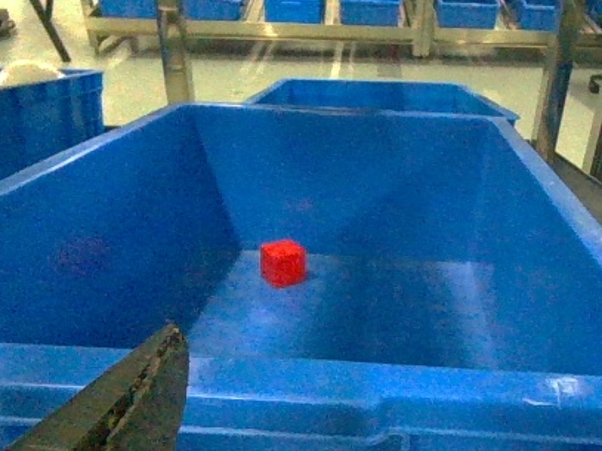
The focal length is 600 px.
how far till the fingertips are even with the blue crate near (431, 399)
about 0.05 m
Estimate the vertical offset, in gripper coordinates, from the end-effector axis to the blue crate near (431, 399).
down 0.07 m
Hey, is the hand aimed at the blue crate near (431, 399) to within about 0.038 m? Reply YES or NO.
NO
